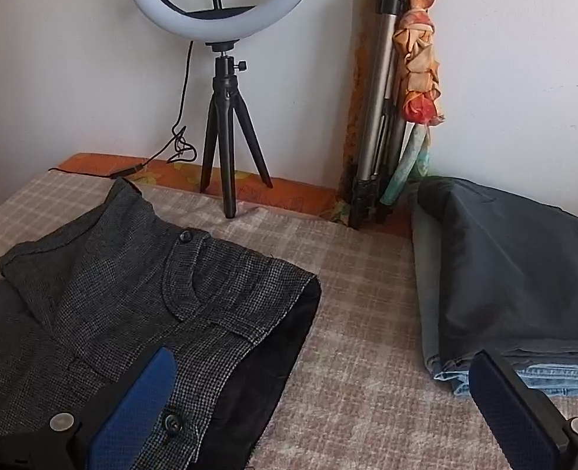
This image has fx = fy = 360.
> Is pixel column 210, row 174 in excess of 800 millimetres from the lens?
No
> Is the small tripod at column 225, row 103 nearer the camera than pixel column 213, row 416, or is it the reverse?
Pixel column 213, row 416
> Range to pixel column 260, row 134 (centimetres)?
51.7 centimetres
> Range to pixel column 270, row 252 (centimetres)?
41.8 centimetres
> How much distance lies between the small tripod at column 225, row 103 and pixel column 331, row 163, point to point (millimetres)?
174 millimetres
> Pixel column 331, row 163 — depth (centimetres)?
50.7 centimetres
